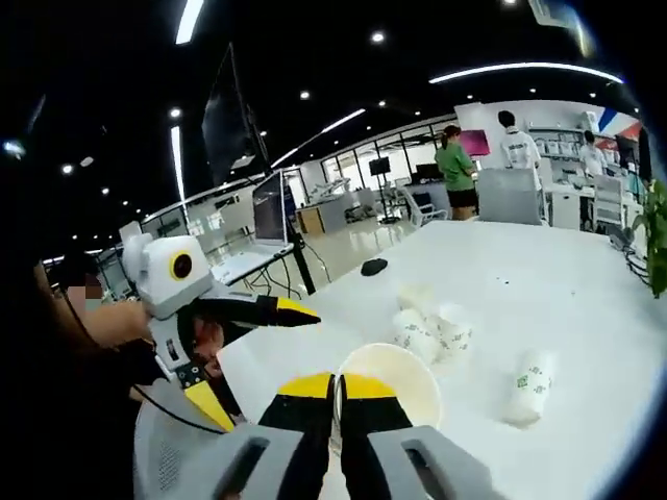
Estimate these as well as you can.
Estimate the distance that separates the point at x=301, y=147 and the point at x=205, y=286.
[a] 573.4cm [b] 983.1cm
a
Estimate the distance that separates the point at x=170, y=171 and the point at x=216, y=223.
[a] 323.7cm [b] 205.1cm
b
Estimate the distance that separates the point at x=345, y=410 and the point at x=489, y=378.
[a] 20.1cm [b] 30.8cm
b
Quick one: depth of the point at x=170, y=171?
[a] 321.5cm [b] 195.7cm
a
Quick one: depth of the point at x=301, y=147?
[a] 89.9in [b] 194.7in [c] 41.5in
b
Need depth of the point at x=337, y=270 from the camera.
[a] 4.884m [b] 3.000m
b
